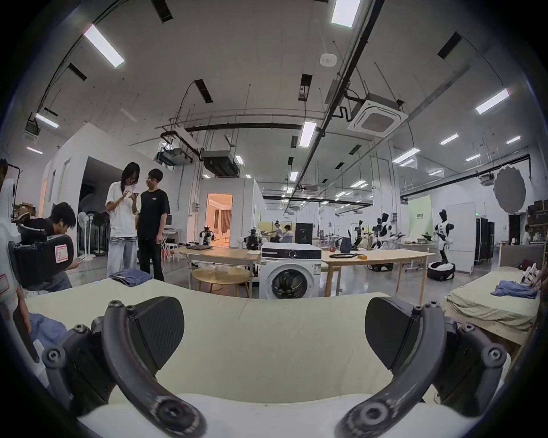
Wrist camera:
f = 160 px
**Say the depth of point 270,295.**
Approximately 1482 mm

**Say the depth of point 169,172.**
Approximately 5367 mm

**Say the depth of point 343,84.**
Approximately 2152 mm

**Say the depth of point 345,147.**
Approximately 7321 mm

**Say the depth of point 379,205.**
Approximately 5877 mm

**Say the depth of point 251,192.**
Approximately 6725 mm

